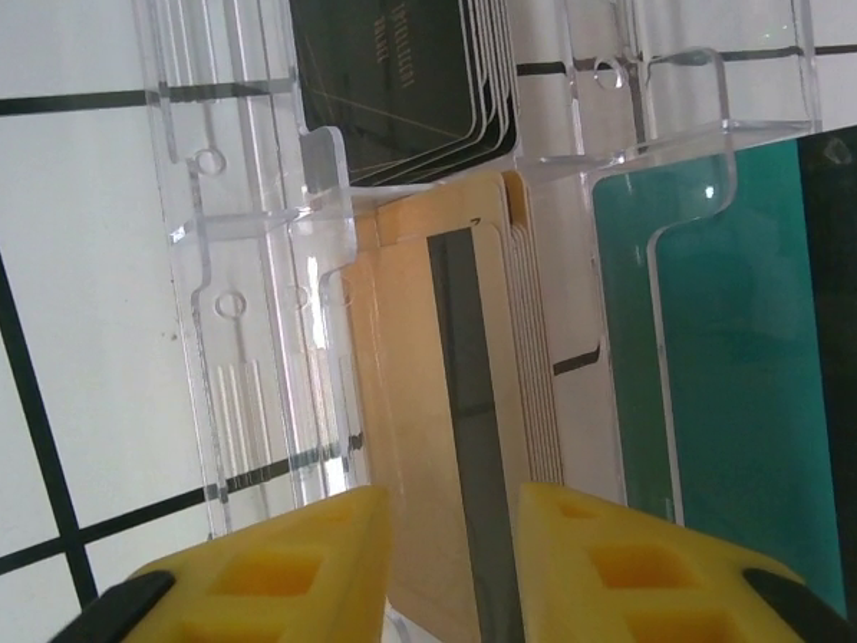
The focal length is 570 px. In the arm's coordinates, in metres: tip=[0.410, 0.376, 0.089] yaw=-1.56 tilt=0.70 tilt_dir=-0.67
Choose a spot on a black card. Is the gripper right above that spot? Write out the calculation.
Black card: pixel (394, 55)
Spot straight below the gripper: (385, 474)
Gap right in the image ≈ -0.007 m
Gap up in the image ≈ 0.080 m
Image right, in the arm's axes = (cos(yaw), sin(yaw)) = (cos(-1.56), sin(-1.56)) = (0.011, -1.000)
Image up, in the arm's axes = (-sin(yaw), cos(yaw)) = (1.000, 0.011)
Move = gap right · image right + gap up · image up = -0.007 · (0.011, -1.000) + 0.080 · (1.000, 0.011) = (0.080, 0.008) m
Target = tip + move = (0.410, 0.376) + (0.080, 0.008) = (0.490, 0.384) m
Length of the move = √(0.080² + 0.008²) = 0.080 m
Lined up (within 0.02 m)? 0.080 ≥ 0.02, so no
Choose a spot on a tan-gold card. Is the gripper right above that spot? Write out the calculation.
Tan-gold card: pixel (415, 428)
Spot straight below the gripper: (385, 474)
Gap right in the image ≈ 0.004 m
Gap up in the image ≈ 0.011 m
Image right, in the arm's axes = (cos(yaw), sin(yaw)) = (cos(-1.56), sin(-1.56)) = (0.011, -1.000)
Image up, in the arm's axes = (-sin(yaw), cos(yaw)) = (1.000, 0.011)
Move = gap right · image right + gap up · image up = 0.004 · (0.011, -1.000) + 0.011 · (1.000, 0.011) = (0.011, -0.004) m
Target = tip + move = (0.410, 0.376) + (0.011, -0.004) = (0.421, 0.372) m
Length of the move = √(0.011² + (-0.004)²) = 0.012 m
Lined up (within 0.02 m)? 0.012 < 0.02, so yes
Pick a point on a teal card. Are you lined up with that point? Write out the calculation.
Teal card: pixel (745, 386)
Spot straight below the gripper: (385, 474)
Gap right in the image ≈ 0.048 m
Gap up in the image ≈ 0.019 m
Image right, in the arm's axes = (cos(yaw), sin(yaw)) = (cos(-1.56), sin(-1.56)) = (0.011, -1.000)
Image up, in the arm's axes = (-sin(yaw), cos(yaw)) = (1.000, 0.011)
Move = gap right · image right + gap up · image up = 0.048 · (0.011, -1.000) + 0.019 · (1.000, 0.011) = (0.020, -0.048) m
Target = tip + move = (0.410, 0.376) + (0.020, -0.048) = (0.430, 0.328) m
Length of the move = √(0.020² + (-0.048)²) = 0.052 m
Lined up (within 0.02 m)? 0.052 ≥ 0.02, so no
